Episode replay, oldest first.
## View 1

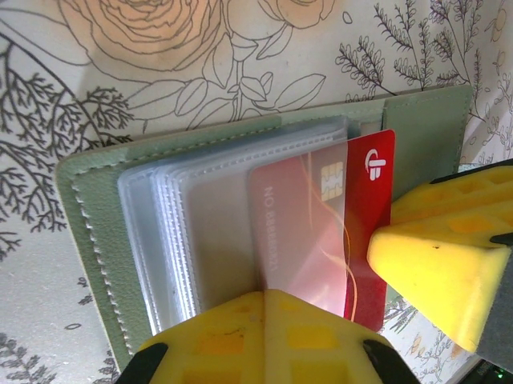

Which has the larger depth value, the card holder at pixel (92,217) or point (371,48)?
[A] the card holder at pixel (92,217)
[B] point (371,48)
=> B
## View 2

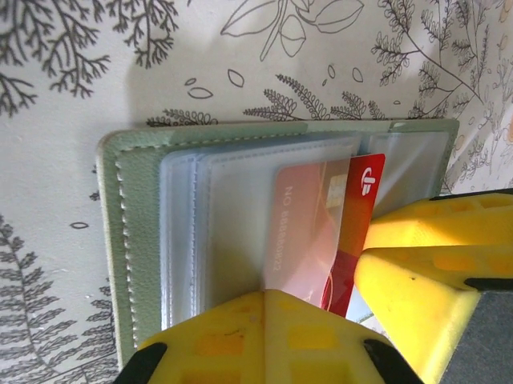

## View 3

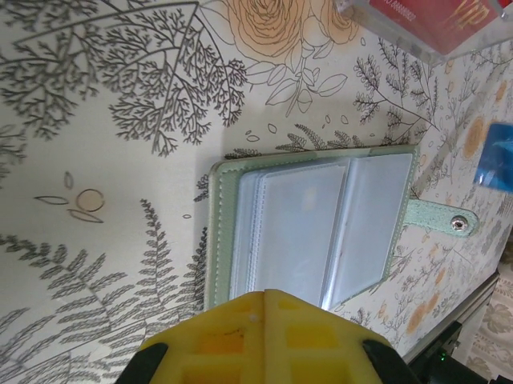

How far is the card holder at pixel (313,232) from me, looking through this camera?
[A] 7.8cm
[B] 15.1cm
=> B
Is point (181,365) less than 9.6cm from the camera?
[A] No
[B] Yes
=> B
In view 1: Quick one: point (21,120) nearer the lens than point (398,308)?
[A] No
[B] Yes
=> B
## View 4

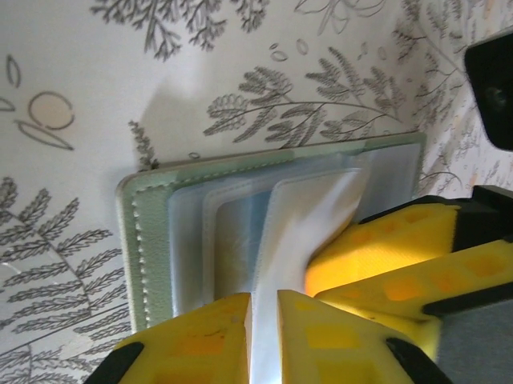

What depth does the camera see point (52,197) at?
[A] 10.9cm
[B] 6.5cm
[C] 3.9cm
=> B
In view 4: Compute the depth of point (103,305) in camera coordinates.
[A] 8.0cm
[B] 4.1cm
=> A
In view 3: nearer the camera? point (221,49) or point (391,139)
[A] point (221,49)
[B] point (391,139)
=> A
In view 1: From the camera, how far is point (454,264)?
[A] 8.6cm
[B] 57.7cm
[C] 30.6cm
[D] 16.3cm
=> A
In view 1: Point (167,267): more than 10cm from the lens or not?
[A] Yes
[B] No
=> B
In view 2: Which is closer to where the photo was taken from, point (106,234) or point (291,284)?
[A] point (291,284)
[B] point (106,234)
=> B
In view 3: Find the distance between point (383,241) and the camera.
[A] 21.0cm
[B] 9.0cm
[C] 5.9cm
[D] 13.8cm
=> A
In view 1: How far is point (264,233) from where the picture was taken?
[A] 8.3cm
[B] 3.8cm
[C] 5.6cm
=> A
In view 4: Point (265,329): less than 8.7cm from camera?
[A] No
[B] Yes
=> A
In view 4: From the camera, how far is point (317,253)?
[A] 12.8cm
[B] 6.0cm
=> A
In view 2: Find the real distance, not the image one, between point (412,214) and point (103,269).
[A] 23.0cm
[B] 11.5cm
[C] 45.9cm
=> B
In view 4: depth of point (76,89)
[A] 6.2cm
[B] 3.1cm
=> A
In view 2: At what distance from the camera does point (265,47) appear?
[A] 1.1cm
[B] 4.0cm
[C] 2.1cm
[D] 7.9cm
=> D
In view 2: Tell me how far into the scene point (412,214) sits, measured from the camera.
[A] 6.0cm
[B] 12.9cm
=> B
